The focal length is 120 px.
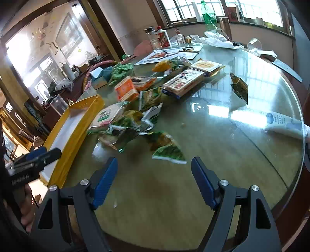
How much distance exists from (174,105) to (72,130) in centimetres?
34.5

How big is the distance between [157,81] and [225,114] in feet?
0.745

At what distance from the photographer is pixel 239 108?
0.209 meters

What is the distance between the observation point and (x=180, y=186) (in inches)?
6.59

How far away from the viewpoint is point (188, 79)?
0.259 meters

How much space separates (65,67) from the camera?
3.328 ft

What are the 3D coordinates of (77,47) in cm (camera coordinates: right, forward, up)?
(-107.6, 111.8, 111.9)

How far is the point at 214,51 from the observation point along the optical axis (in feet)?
1.320

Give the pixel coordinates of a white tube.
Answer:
[283,122]

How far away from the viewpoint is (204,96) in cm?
26.9

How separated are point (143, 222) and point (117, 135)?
0.156 meters

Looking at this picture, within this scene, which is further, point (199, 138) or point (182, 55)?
point (182, 55)

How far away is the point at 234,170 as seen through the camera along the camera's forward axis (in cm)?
14.6

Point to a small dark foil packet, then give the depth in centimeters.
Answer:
[239,86], 17.6 centimeters

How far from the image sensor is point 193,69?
284 millimetres

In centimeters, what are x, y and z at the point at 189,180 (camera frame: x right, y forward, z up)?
(5.6, 16.8, -8.2)

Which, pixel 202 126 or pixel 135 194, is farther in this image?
pixel 202 126

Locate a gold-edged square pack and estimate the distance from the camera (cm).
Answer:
(206, 66), 27.9 cm

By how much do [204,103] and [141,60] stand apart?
0.478 meters

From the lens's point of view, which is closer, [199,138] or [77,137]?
[199,138]
